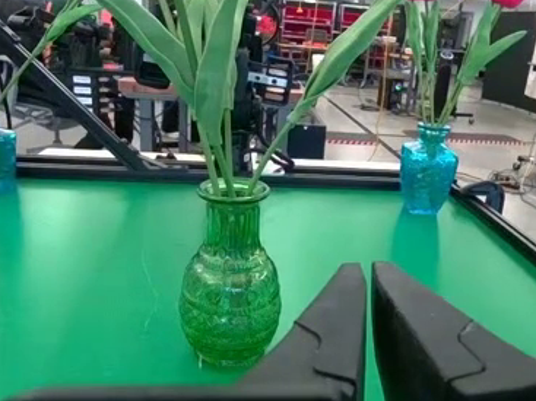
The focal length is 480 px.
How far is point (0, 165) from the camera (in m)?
0.642
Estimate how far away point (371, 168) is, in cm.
86.6
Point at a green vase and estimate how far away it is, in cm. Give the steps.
Location: (231, 298)
Edges: (184, 272), (276, 272)
Span in pixels = 276 - 184 = 92 px
Actual span ≈ 6.4 cm
Depth = focal length × actual span / span in pixels = 480 × 6.4 / 92 = 33.4 cm
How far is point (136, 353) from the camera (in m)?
0.348
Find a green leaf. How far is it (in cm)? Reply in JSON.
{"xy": [221, 48], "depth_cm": 24.7}
